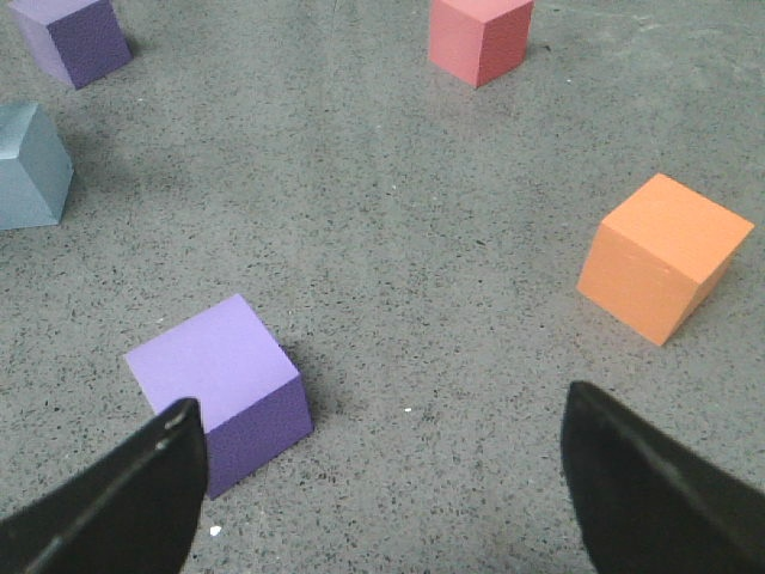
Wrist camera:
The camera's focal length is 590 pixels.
> Is pulling the orange cube near 662,250 to the right in the photo a way to move it away from the purple cube near 221,358?
Yes
> Suppose a caption reads 'the orange cube near 662,250 appears on the right side of the purple cube near 221,358'. Is the caption correct?
Yes
